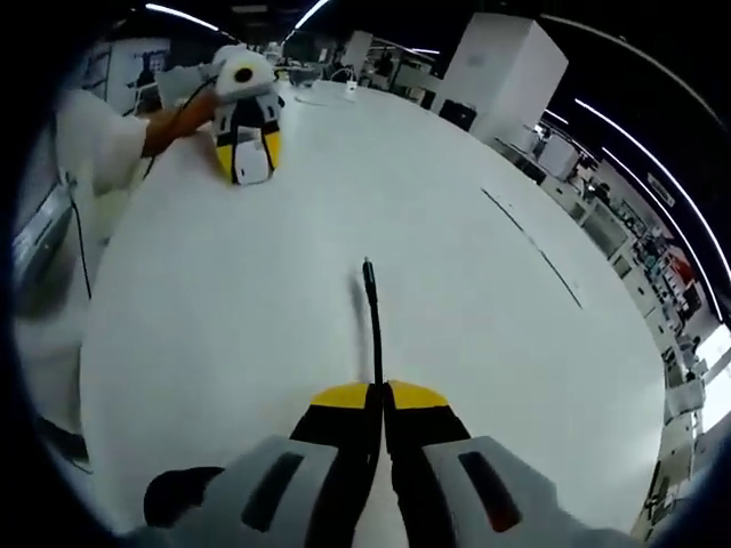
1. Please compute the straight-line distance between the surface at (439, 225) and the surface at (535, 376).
about 7.7 in
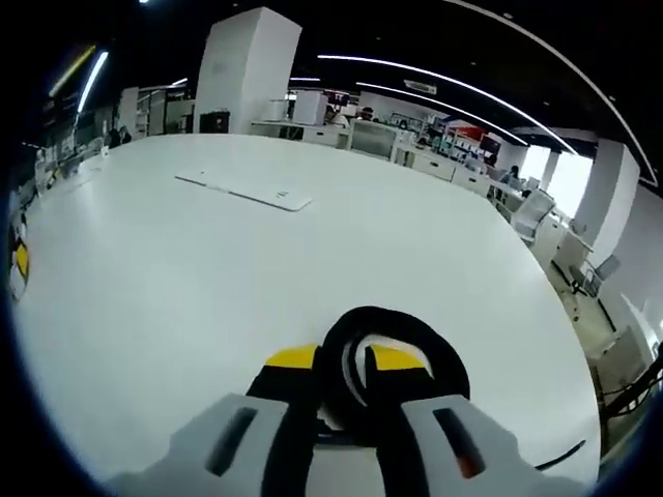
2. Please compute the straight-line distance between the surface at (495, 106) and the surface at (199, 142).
about 233.1 in
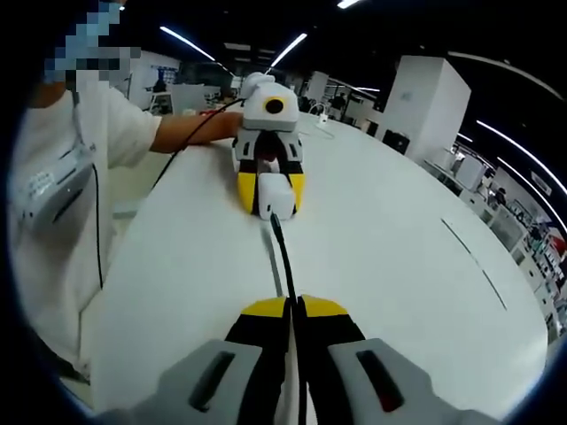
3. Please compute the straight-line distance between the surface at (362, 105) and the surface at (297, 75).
about 93.8 in
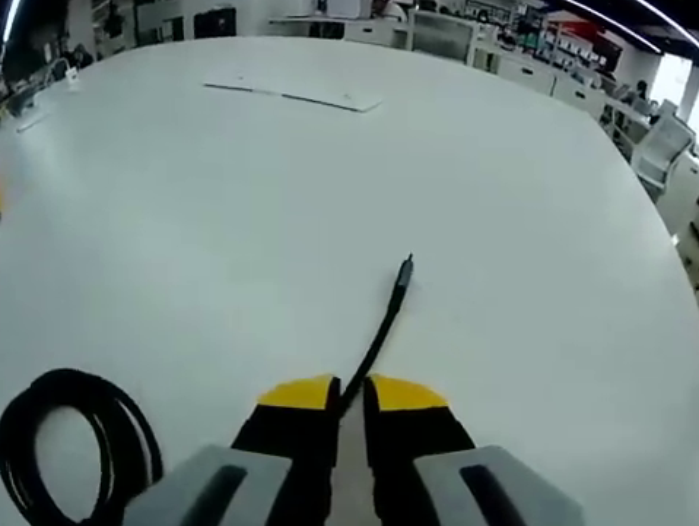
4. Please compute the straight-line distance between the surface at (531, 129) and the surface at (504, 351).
about 15.8 in
